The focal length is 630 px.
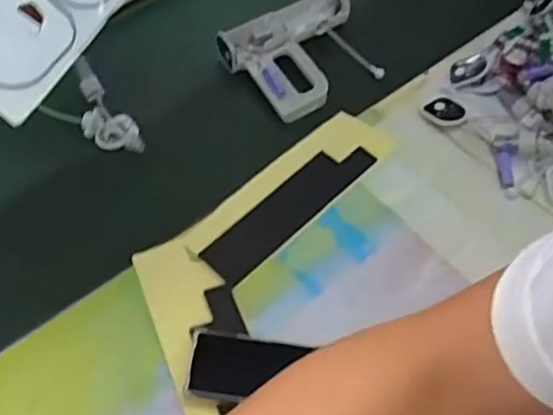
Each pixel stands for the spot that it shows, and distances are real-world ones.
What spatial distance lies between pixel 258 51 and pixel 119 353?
0.52 meters

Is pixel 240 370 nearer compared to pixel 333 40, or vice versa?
pixel 240 370

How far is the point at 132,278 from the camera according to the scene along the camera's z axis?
74.3 cm

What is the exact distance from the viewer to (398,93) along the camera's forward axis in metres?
0.90

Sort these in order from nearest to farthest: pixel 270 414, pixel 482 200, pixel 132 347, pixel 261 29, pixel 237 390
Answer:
pixel 270 414 → pixel 237 390 → pixel 132 347 → pixel 482 200 → pixel 261 29

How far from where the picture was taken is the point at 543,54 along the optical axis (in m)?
0.87

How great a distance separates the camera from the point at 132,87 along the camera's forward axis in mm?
896

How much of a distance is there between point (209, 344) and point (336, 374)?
1.263ft

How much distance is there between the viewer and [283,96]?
0.90 metres

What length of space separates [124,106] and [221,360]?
42.1 centimetres

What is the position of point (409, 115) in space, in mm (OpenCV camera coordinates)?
(179, -124, 873)

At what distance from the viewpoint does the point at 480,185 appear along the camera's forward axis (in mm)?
820

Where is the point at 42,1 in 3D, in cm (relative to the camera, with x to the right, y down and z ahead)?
(-11.7, -10.3, 31.2)

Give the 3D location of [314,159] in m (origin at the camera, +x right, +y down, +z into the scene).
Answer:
(0.048, -0.061, 0.823)

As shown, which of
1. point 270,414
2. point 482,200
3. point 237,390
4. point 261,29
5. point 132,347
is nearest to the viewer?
point 270,414

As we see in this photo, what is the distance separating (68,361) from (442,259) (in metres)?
0.45

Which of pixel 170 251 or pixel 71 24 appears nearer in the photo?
pixel 71 24

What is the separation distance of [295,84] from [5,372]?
540 mm

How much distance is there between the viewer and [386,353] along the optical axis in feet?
1.00

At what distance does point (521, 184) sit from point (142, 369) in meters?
0.52

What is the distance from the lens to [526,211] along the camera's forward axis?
797 millimetres

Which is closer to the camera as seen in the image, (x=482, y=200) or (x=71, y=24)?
(x=71, y=24)

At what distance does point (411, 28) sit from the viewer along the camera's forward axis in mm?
1035
